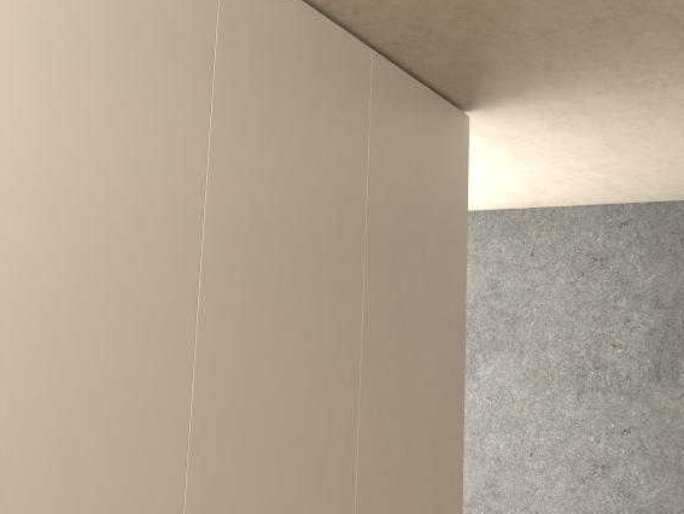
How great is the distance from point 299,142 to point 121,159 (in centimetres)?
73

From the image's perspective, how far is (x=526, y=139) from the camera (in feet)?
13.8

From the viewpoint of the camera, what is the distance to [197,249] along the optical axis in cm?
235

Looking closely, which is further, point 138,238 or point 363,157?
point 363,157

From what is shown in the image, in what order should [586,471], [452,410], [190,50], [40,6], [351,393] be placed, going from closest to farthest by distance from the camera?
[40,6] → [190,50] → [351,393] → [452,410] → [586,471]

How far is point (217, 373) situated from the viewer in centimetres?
241

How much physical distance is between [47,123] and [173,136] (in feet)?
1.27

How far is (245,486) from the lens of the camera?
2.50 m

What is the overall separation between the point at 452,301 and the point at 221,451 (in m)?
1.43

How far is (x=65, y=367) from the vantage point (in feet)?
6.47

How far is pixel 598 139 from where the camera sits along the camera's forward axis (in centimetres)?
418

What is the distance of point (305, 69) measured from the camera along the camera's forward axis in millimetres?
2805

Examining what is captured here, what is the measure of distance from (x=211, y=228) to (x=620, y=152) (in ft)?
8.06

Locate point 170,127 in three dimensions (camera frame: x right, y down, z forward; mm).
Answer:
(-368, -278, 2272)

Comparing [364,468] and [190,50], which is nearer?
[190,50]

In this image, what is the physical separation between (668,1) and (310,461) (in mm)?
1498

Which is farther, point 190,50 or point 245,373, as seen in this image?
point 245,373

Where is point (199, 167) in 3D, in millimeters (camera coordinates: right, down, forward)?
(-318, -200, 2365)

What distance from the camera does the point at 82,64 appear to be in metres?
2.03

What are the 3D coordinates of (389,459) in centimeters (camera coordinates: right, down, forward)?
(14, 59, 318)

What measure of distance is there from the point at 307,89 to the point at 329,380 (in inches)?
30.5

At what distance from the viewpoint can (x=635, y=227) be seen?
17.5ft

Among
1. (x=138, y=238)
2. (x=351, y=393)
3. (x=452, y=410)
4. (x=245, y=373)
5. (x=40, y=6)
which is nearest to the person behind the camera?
(x=40, y=6)
